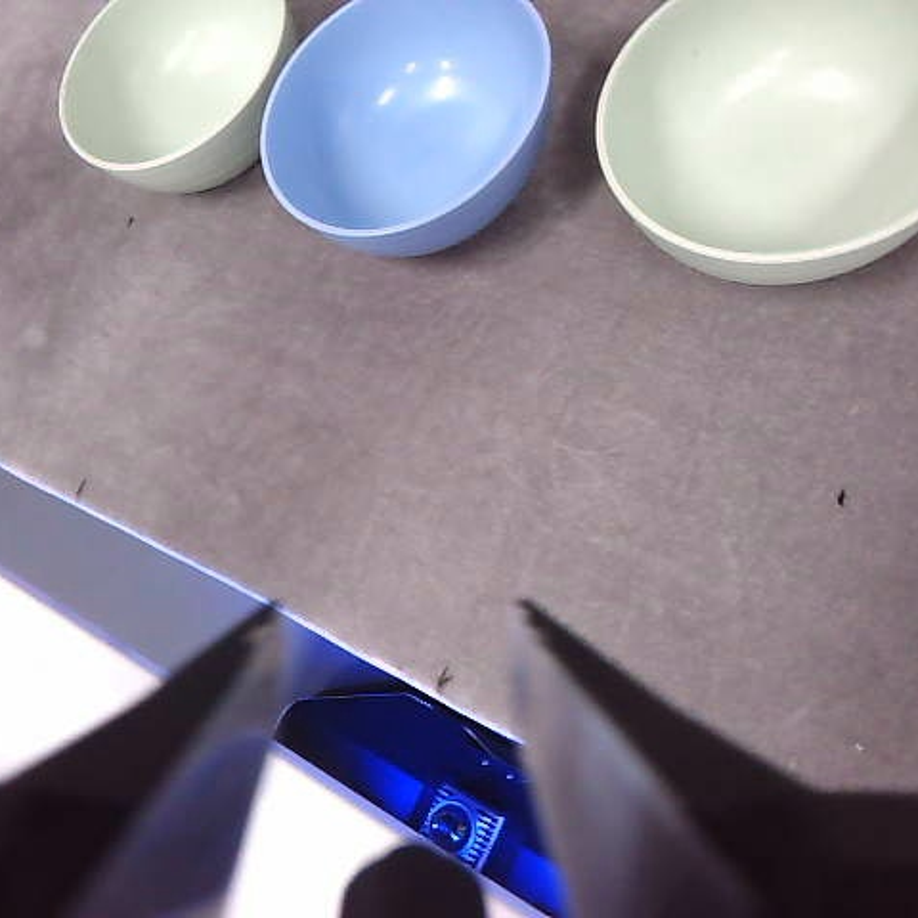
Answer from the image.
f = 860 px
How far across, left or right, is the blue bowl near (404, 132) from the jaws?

Right 3 mm.

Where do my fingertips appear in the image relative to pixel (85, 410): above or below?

Below.

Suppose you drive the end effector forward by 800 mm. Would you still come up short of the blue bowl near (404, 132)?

No.

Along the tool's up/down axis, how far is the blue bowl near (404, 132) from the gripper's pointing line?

Up 67 mm.

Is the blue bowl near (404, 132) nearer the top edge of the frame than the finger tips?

Yes.

